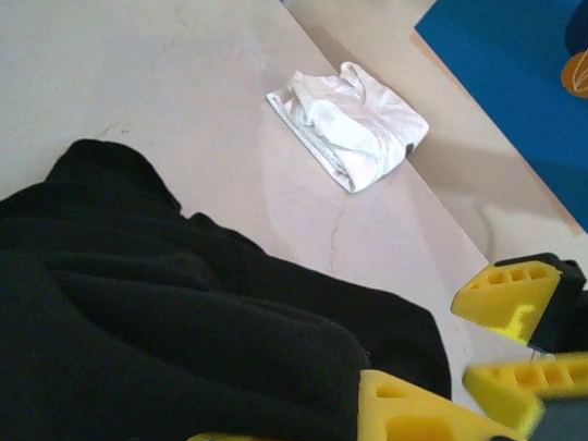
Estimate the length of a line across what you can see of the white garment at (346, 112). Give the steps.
Physical size ≈ 16.3 cm
Opposite edges: (315, 76), (394, 167)
Size in pixels = √((394 - 315)² + (167 - 76)²) = 121 px
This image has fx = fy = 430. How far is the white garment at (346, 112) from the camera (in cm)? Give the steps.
Depth = focal length × physical size / size in pixels = 430 × 16.3 / 121 = 57.9 cm
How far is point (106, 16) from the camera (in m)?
0.46
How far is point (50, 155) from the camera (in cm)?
33.7
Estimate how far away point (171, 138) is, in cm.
42.1
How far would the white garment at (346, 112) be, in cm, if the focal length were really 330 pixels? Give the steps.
Depth = focal length × physical size / size in pixels = 330 × 16.3 / 121 = 44.5 cm
